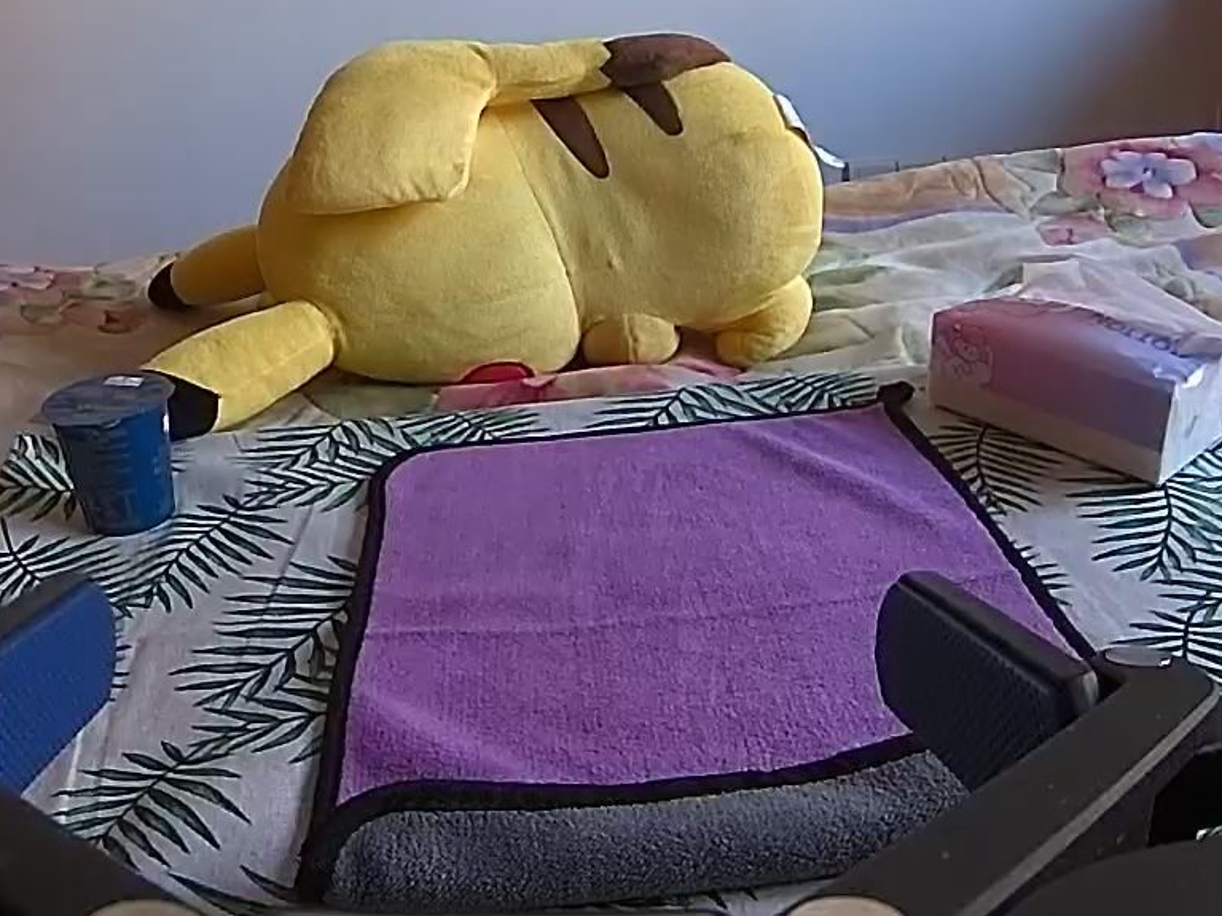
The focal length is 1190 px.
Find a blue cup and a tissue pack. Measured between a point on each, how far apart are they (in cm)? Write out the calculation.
Blue cup: pixel (118, 456), depth ≈ 54.4 cm
Tissue pack: pixel (1082, 384), depth ≈ 54.0 cm
Offset in the image plane ≈ 47.2 cm
Depth offset = 54.4 - 54.0 = 0.4 cm
Straight-line distance = √(offset in the image plane² + depth offset²) = √(47.2² + 0.4²) = 47.2 cm
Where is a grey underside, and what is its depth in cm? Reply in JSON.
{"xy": [652, 846], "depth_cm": 31.8}
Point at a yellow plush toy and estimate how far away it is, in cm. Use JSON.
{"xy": [540, 225], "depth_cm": 75.5}
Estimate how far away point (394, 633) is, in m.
0.455
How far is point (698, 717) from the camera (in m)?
0.394
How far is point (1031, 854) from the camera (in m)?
0.065
